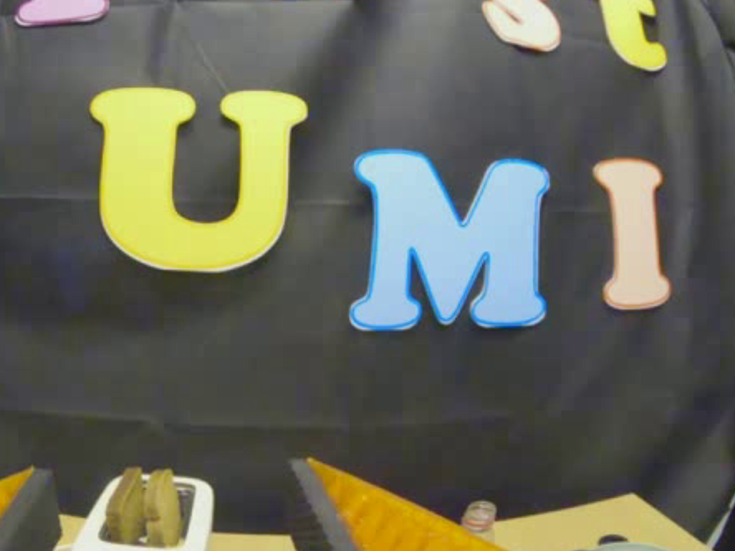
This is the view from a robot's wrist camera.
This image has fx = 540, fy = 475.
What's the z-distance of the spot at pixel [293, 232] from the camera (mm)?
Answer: roughly 834 mm
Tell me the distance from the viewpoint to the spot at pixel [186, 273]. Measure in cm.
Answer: roughly 78.9 cm
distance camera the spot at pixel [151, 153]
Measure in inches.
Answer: roughly 30.0 in
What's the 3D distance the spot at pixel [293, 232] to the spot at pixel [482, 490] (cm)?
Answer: roughly 64.1 cm
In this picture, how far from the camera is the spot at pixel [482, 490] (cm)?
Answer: roughly 91.0 cm
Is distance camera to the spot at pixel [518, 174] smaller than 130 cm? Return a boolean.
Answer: true
